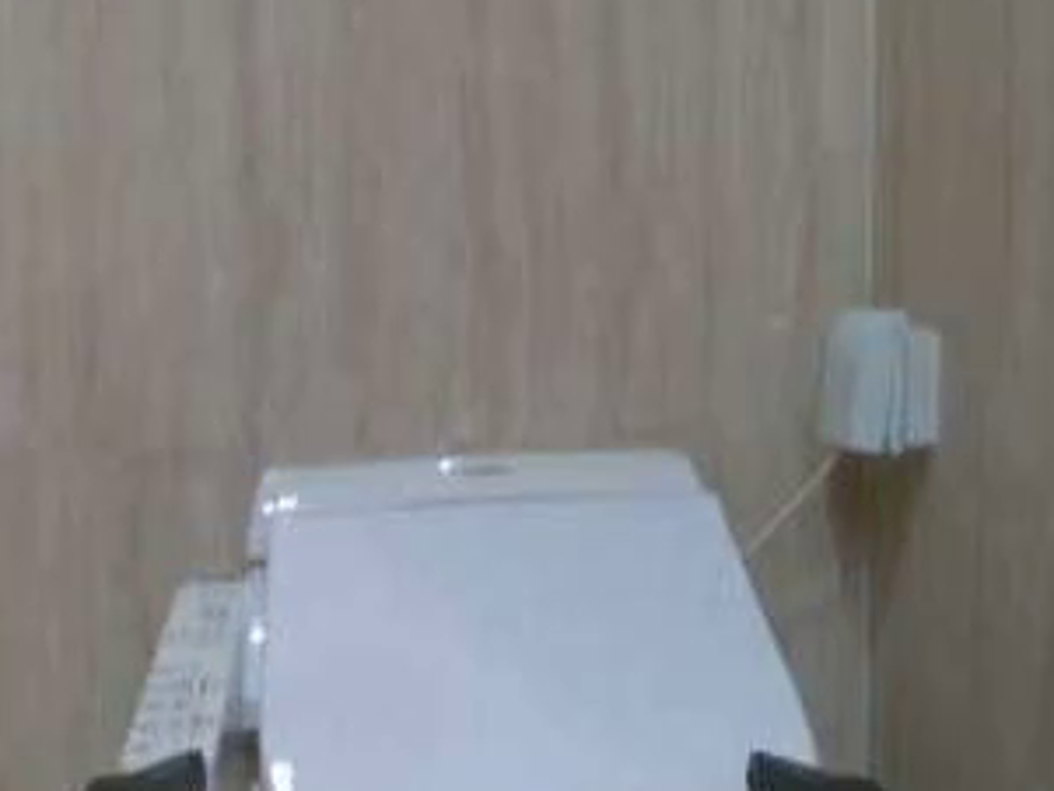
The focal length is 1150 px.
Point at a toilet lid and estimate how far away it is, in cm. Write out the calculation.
Pixel: (523, 698)
Opposite edges: (264, 698), (796, 698)
Apparent size = 796 - 264 = 532 px
Physical size: about 37.2 cm
Distance = focal length * physical size / apparent size = 1150 * 37.2 / 532 = 80.4 cm
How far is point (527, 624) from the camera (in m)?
0.856
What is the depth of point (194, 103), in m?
1.270
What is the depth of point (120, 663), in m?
1.278
